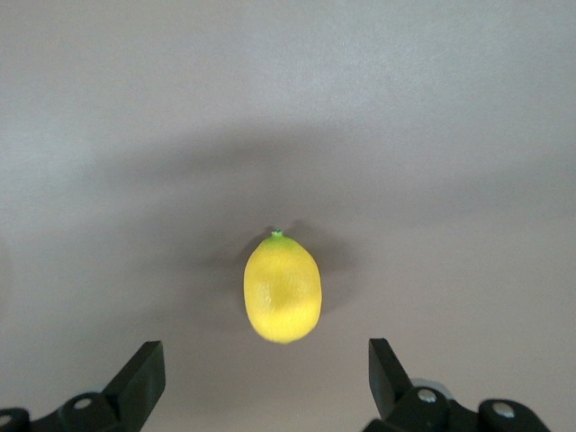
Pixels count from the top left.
lens-to-lemon distance ... 24.0 centimetres
the lemon left-right offset from the gripper axis ... 0.7 centimetres right
